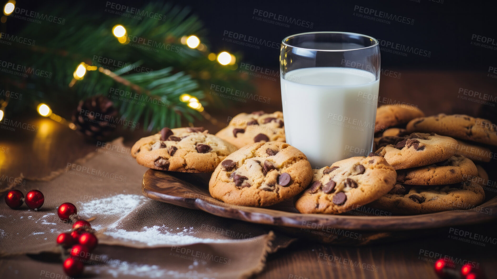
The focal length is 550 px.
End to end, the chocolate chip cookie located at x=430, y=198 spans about 0.083 m.
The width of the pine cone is 0.046 m.
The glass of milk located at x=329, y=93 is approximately 0.078 m in width.
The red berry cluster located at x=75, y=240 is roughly 0.027 m across.
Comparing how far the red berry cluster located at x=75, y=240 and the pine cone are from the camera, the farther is the pine cone.
